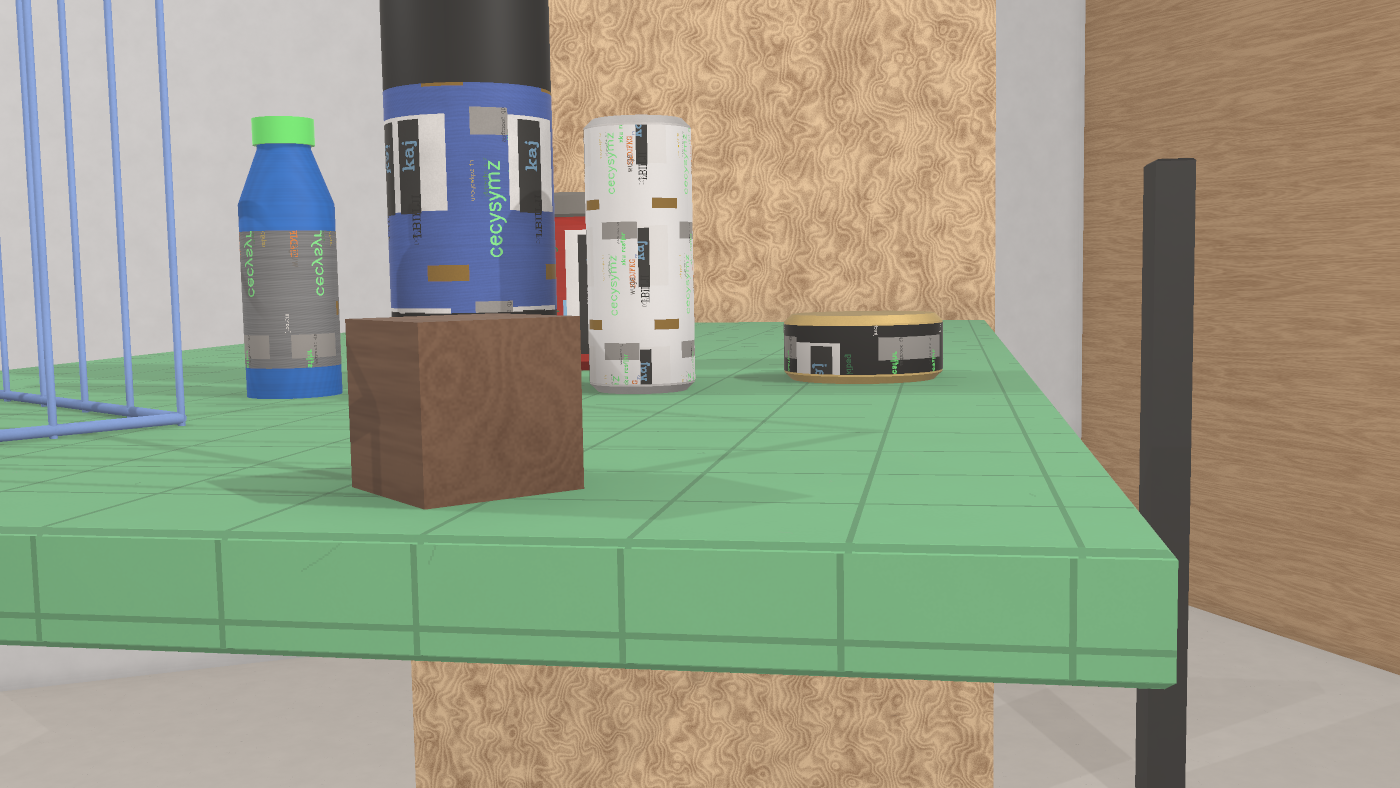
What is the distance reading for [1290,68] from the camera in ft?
10.650

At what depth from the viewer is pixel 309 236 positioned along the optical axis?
2.132 ft

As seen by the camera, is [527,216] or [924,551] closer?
[924,551]

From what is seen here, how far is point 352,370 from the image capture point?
0.369 m

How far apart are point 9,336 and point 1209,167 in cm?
301.4

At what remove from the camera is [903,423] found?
505 millimetres

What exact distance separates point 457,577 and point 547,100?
44.0cm

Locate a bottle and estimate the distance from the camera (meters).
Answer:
(288,266), 0.646 meters

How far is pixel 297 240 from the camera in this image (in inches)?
25.45

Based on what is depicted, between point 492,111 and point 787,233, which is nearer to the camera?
point 492,111

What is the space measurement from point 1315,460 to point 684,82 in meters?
2.362

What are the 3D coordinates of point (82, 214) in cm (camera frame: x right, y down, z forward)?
(-143.0, -41.6, 306.8)

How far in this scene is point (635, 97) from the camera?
1510 millimetres

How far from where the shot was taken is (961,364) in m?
0.804

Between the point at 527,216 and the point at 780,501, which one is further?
the point at 527,216

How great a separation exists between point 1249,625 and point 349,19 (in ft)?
9.067

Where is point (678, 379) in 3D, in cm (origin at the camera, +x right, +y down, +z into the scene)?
(-1.1, -0.7, 64.8)

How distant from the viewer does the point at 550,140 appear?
0.702 m
